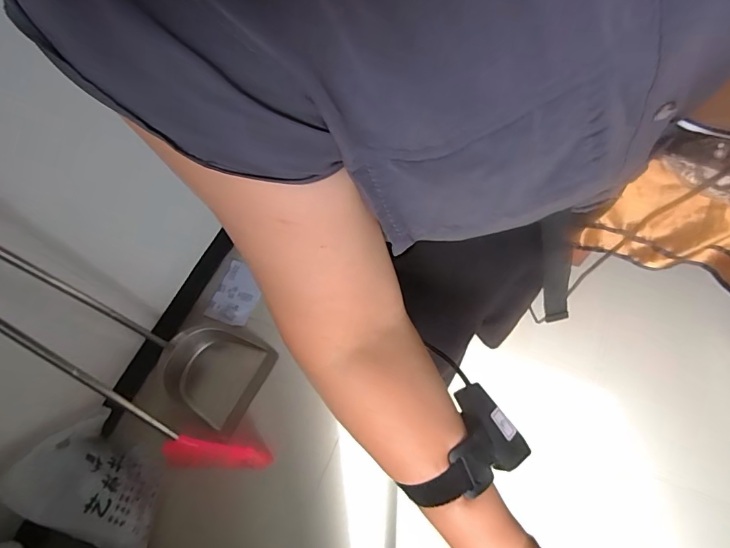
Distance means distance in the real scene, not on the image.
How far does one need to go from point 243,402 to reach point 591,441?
0.969m

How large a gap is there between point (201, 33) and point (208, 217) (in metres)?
1.299

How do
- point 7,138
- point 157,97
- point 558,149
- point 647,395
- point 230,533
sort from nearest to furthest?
1. point 157,97
2. point 558,149
3. point 7,138
4. point 230,533
5. point 647,395

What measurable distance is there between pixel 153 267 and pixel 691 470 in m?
1.518

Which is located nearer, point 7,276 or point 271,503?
point 7,276

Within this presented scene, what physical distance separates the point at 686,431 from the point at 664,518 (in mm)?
227

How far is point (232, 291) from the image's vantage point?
1.349 metres

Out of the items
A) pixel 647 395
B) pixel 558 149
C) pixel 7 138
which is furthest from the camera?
pixel 647 395

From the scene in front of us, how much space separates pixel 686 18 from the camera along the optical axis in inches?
6.46

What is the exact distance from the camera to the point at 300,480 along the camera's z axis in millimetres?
1104

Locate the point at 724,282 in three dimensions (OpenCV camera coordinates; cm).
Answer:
(90.7, 2.0, 104.8)

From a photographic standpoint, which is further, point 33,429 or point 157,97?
point 33,429

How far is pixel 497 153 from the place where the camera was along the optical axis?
17.5cm

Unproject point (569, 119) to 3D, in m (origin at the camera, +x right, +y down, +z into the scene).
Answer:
(0.085, -0.064, 0.174)

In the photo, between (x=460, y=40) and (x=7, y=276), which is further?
(x=7, y=276)

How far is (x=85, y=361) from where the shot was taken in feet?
3.476

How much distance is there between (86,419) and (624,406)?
55.68 inches

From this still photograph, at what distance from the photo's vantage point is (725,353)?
113.8 centimetres

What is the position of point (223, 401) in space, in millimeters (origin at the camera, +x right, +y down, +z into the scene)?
(-390, 352, 1194)

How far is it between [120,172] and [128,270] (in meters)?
0.254

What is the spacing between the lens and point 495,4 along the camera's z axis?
14.2 centimetres

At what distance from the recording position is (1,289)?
34.11 inches

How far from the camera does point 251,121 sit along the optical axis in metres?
0.150
